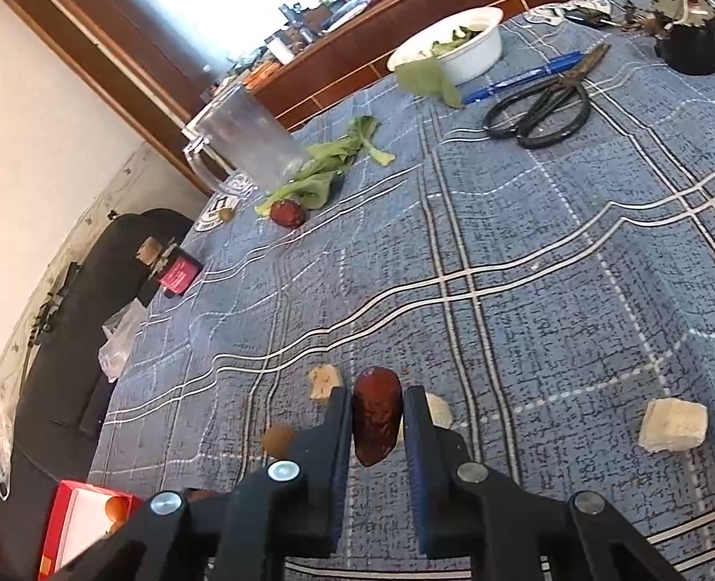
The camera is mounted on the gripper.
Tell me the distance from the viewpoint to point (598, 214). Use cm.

17.9 cm

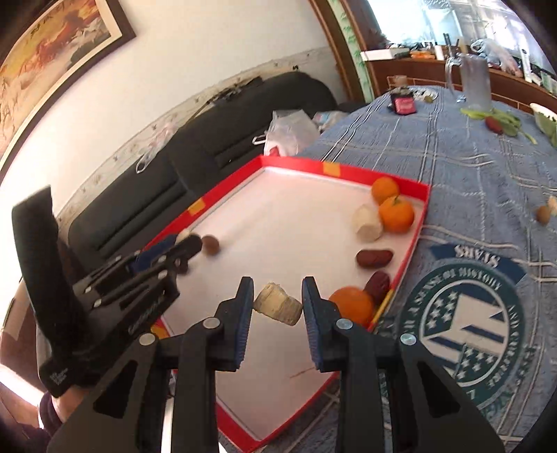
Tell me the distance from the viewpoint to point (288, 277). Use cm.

18.3 cm

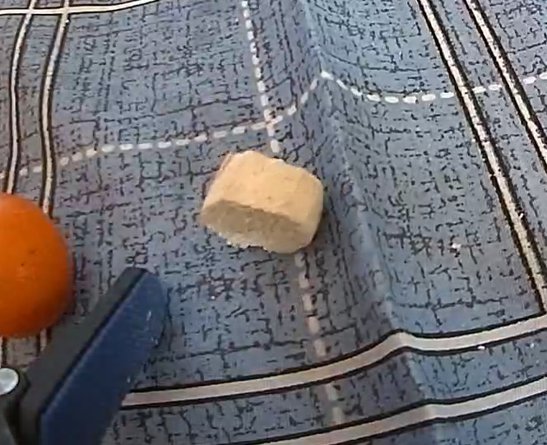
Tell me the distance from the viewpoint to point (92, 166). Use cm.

14.3 cm

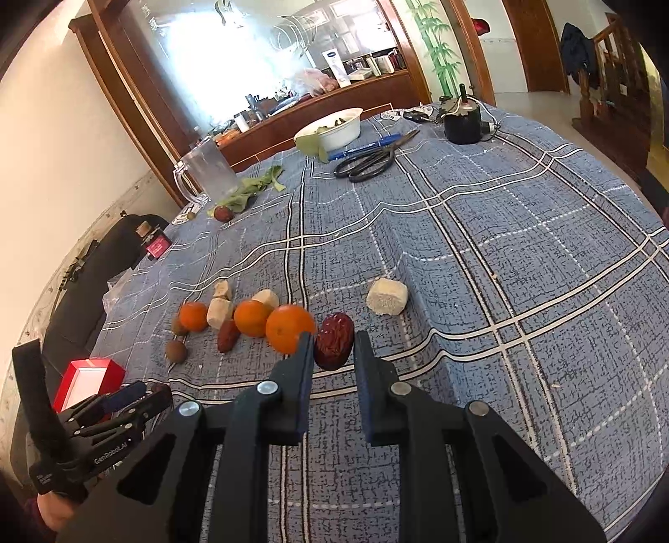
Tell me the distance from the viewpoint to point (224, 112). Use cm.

109.3 cm

